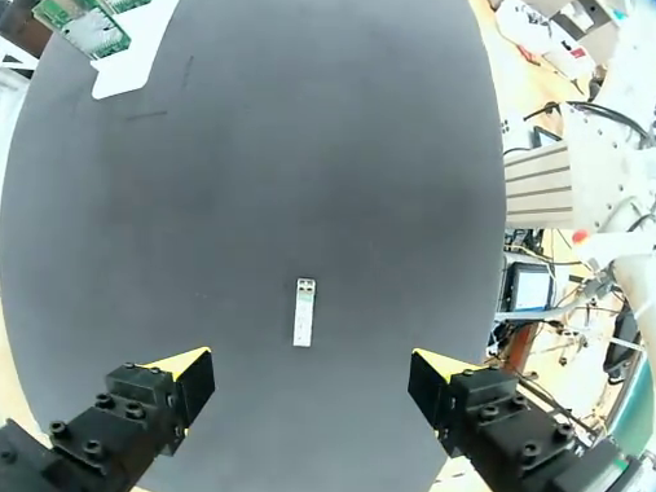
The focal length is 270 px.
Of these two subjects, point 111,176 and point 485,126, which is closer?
point 111,176

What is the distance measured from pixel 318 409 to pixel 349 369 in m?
0.052

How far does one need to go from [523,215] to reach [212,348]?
0.650m

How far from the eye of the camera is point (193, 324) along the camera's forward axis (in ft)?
0.699

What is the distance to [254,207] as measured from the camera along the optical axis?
0.711 feet

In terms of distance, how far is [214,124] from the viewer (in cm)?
21.0

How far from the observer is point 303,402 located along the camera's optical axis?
225 mm

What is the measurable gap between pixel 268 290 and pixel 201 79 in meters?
0.211

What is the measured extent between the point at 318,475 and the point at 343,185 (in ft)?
1.024

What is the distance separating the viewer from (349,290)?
227 millimetres

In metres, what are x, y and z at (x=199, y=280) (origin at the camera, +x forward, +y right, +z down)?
(0.213, -0.109, 0.029)

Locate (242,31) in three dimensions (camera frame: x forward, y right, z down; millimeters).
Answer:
(207, -83, -224)

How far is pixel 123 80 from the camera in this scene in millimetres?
192

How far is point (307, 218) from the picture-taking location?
0.221 m

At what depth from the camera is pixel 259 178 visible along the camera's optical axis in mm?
216

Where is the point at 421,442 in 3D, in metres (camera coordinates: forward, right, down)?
(0.240, 0.112, 0.223)

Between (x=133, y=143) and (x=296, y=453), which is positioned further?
(x=296, y=453)

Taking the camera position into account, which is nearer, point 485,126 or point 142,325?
point 142,325

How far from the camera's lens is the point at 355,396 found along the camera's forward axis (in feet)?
0.755

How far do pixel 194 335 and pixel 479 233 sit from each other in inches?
11.21

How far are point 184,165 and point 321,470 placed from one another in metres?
0.347
